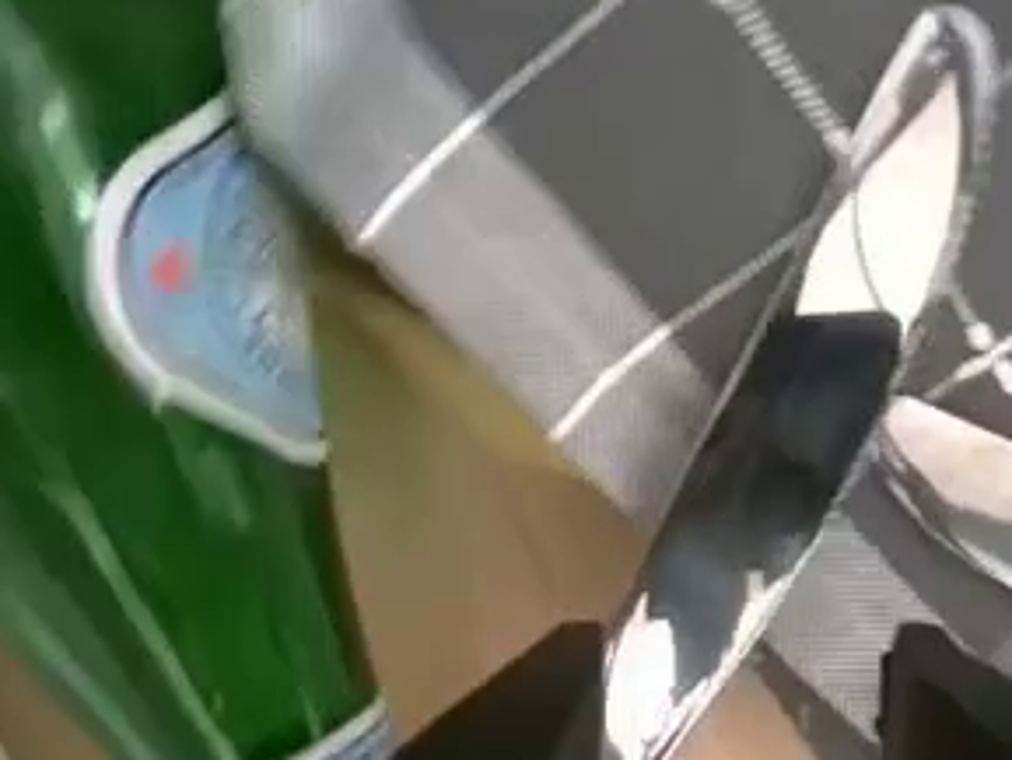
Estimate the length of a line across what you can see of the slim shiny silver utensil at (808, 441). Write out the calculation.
Real span ≈ 1.8 cm
Edge pixels: (724, 399), (855, 465)
Span in pixels = √((855 - 724)² + (465 - 399)²) = 147 px
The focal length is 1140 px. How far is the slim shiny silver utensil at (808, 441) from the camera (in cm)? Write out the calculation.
Depth = focal length · real span / span in pixels = 1140 · 1.8 / 147 = 14.0 cm
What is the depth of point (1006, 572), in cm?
15.6
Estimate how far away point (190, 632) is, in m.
0.12
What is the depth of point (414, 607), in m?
0.17
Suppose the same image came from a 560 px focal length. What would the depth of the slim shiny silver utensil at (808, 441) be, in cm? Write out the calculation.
Depth = focal length · real span / span in pixels = 560 · 1.8 / 147 = 6.9 cm
